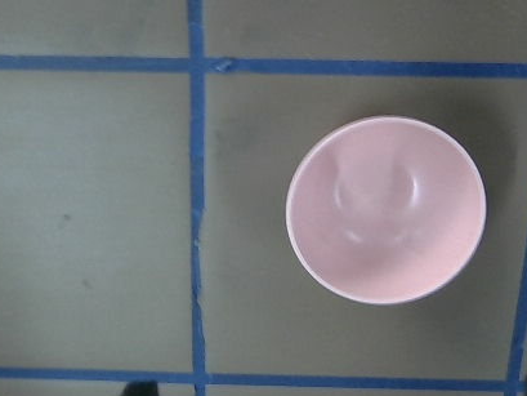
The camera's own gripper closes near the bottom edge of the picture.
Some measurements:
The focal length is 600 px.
[request] In the end effector frame, what up/down move lines me up with the bowl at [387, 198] (m)? Number only. Count up as positive.
[reply] 0.017
[request] Could you estimate how far the bowl is from the camera (m)? Number only.
[reply] 0.410
[request] Which way is the bowl from the gripper, left or right?
[reply] right
